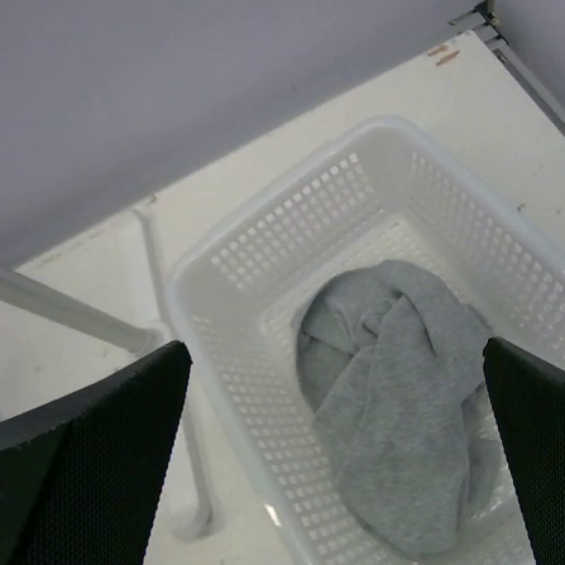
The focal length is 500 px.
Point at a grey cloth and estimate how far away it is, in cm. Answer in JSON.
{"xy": [388, 343], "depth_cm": 35.5}
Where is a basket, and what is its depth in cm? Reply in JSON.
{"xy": [383, 194], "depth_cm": 49.1}
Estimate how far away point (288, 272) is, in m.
0.50
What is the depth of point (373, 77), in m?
0.62
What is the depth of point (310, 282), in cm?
50.8
